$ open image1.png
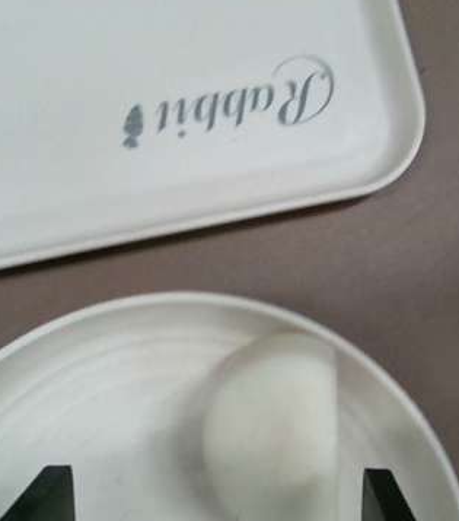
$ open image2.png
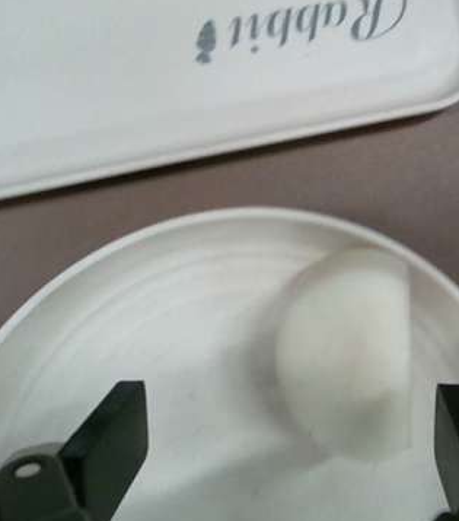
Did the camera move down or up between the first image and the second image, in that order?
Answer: Down.
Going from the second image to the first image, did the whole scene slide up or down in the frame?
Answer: Down.
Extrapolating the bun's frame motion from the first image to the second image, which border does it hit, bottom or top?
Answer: Top.
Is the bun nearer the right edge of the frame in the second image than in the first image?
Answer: Yes.
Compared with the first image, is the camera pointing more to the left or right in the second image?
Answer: Left.
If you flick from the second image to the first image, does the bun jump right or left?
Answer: Left.
